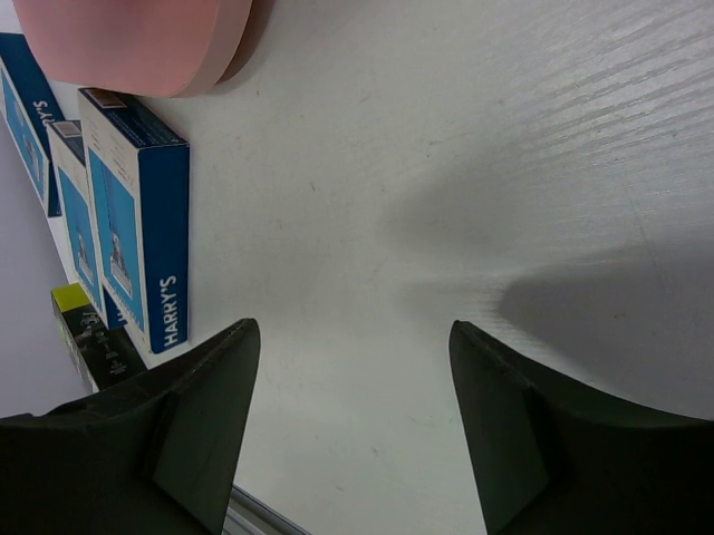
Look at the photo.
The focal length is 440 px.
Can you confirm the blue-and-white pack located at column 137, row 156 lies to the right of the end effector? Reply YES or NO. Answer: NO
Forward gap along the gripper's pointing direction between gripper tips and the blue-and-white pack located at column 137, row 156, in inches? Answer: 5.7 in
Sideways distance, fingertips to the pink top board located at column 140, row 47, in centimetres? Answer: 11.3 cm to the left
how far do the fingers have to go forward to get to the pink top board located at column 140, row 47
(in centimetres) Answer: 16.0 cm
